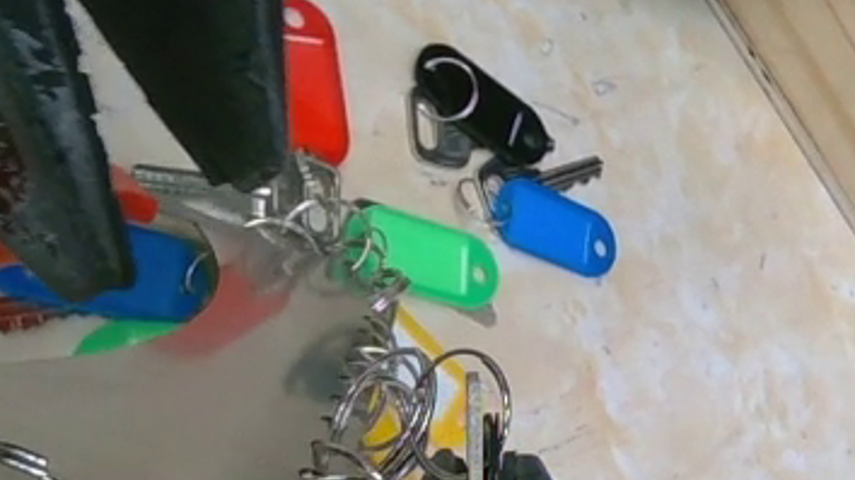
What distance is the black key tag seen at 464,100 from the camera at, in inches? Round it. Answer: I'd estimate 11 inches.
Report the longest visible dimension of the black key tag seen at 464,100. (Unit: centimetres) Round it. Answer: 5 centimetres end to end.
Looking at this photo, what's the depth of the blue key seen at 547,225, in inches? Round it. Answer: 11 inches.
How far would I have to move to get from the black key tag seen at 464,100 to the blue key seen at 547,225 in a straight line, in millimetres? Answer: About 44 millimetres, straight-line.
